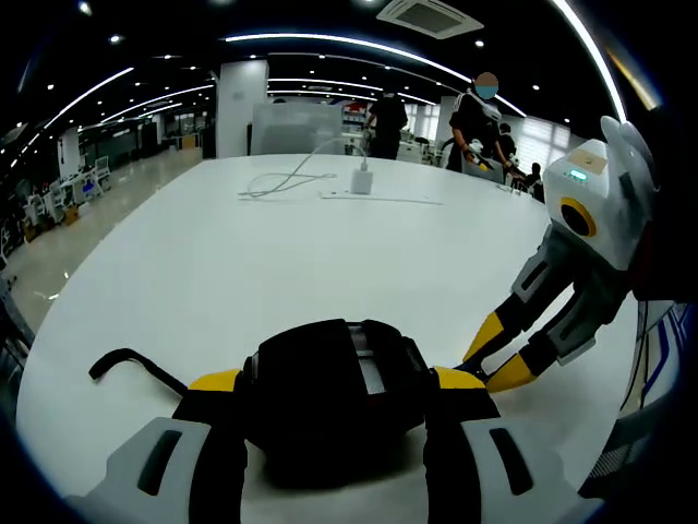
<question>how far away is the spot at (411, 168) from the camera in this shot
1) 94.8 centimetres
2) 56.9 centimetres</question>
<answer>1)</answer>
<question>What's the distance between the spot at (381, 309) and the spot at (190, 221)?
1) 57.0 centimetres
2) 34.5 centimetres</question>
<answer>2)</answer>
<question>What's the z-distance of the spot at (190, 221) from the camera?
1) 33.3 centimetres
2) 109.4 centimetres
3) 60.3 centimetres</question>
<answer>1)</answer>
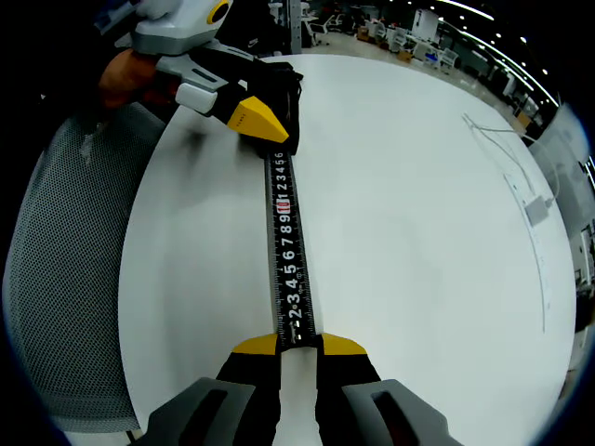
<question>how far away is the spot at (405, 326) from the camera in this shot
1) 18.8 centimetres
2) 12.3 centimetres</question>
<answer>2)</answer>
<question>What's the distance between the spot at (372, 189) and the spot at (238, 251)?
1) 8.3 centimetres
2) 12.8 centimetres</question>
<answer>2)</answer>
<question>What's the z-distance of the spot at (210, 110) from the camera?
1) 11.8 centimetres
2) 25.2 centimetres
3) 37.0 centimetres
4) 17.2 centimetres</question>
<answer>1)</answer>
